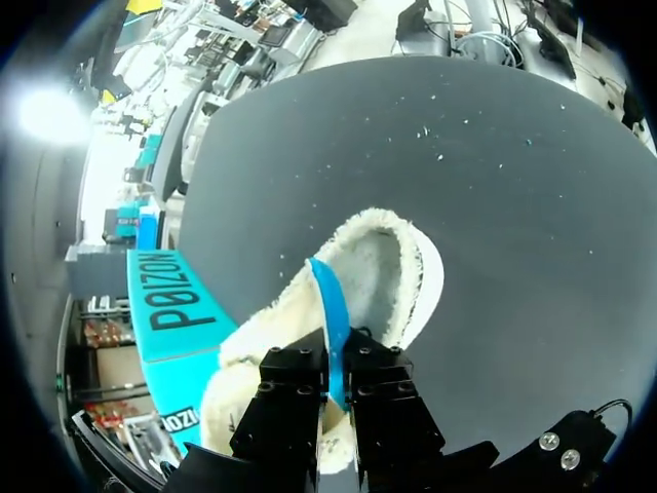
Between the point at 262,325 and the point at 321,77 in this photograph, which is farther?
the point at 321,77

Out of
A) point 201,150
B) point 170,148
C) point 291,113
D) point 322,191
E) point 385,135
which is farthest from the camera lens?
point 170,148

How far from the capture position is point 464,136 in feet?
0.410

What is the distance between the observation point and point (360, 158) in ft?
0.579

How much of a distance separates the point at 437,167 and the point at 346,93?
0.134 meters

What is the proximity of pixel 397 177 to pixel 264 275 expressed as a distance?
0.593 ft

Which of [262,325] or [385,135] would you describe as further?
[385,135]

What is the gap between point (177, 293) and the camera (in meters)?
0.293

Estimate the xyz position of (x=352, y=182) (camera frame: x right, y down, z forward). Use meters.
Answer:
(0.015, -0.061, 0.181)

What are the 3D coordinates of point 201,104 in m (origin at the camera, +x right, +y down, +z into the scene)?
(-0.675, -0.752, 0.751)

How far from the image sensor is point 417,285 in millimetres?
104

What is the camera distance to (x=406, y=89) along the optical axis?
150mm

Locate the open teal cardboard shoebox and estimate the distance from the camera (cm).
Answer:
[153, 276], 30.3 cm

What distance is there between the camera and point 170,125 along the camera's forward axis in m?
1.128

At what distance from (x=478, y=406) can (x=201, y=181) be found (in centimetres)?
57.5

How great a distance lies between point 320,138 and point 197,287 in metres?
0.335

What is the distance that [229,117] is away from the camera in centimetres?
35.6

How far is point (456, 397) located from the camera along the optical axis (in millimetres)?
122
